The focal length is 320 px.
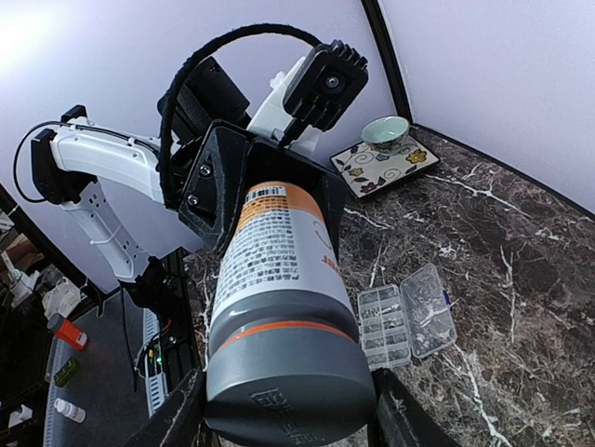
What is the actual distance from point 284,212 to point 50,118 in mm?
709

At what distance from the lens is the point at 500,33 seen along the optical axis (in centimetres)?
40.0

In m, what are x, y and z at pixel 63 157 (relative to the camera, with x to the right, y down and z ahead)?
(-0.285, -0.084, 0.328)

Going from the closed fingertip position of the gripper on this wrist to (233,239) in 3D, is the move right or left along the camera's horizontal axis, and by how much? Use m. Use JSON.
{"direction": "left", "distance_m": 0.023}

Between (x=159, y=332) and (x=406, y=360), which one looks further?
(x=159, y=332)

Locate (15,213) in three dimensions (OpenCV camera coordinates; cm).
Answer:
(-66.2, -2.6, 57.4)

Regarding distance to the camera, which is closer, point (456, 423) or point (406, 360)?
point (456, 423)

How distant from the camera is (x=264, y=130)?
212 millimetres

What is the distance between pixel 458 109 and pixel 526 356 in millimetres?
549

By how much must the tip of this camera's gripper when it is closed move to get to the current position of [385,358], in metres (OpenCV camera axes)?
(0.132, 0.132, 0.303)

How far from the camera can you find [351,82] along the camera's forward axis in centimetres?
17.1

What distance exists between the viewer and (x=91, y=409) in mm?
508

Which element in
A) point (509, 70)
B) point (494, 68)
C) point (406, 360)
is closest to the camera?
point (406, 360)

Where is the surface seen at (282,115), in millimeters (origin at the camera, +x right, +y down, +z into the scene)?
(-4, -72, 205)

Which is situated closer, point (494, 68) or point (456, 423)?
point (456, 423)

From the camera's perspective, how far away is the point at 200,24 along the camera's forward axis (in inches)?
22.71

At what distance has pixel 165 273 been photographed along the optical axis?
0.596 m

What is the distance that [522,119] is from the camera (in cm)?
46.7

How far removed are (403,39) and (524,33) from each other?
1.161 ft

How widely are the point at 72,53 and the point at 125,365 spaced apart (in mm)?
669

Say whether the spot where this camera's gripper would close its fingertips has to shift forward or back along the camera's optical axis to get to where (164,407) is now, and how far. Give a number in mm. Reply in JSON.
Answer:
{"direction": "back", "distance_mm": 25}

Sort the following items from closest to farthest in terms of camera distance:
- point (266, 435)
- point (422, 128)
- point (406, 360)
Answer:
point (266, 435) → point (406, 360) → point (422, 128)

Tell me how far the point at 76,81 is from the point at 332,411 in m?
0.742

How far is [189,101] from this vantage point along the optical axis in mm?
245

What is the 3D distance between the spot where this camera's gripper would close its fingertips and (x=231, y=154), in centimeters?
12.2

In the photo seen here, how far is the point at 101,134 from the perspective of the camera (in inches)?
13.13

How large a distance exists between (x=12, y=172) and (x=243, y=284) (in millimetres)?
781
